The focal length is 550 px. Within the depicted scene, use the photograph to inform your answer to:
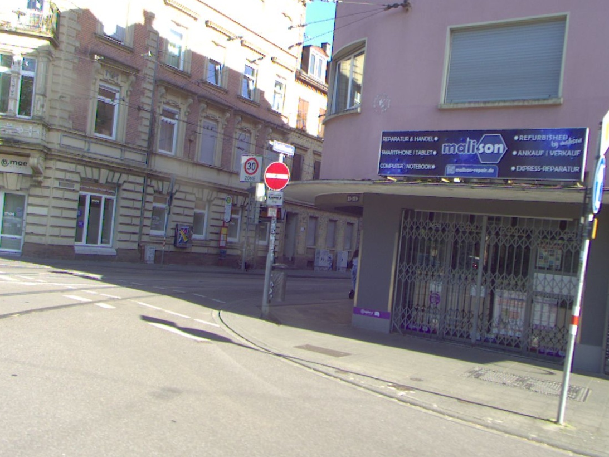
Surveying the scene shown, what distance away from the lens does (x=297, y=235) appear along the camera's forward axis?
3453cm

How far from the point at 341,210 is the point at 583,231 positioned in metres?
6.32

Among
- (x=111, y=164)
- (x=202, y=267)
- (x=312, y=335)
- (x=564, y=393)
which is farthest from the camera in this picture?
(x=202, y=267)

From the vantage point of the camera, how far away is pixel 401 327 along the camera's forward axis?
11735 mm

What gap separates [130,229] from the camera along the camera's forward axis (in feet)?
78.9

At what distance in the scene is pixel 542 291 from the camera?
1031 cm

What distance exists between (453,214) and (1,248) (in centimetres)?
1760

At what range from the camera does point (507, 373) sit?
8576 millimetres

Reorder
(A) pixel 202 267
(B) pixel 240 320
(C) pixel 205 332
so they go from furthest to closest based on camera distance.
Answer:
(A) pixel 202 267 → (B) pixel 240 320 → (C) pixel 205 332

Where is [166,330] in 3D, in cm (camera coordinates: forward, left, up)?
(880, 220, -158)

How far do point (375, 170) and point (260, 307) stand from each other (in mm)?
4594

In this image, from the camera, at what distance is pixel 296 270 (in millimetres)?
34073

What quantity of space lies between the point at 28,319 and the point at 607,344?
362 inches

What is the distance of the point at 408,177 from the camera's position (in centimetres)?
1003

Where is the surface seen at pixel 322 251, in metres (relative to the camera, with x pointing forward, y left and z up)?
(36.14, -1.21, -1.47)

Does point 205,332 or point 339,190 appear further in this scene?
point 339,190

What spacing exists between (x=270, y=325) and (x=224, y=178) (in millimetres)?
18613

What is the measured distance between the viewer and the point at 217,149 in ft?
93.1

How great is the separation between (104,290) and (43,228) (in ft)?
31.4

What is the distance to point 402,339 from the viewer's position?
10800mm

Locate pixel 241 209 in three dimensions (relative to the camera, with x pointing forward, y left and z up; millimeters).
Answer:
(30491, 3451, 998)

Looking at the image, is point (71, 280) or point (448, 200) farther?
point (71, 280)

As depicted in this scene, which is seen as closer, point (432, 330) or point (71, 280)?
point (432, 330)
